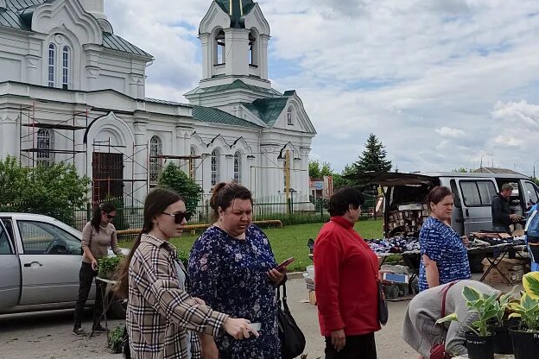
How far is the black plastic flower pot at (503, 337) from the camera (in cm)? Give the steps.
Opposite edges: (501, 325), (504, 354)
Physical span ≈ 14.9 cm
Span in pixels = √((504 − 501)² + (354 − 325)²) = 29 px
Focal length ≈ 650 px
Depth = focal length × physical span ÷ span in pixels = 650 × 14.9 ÷ 29 = 334.0 cm
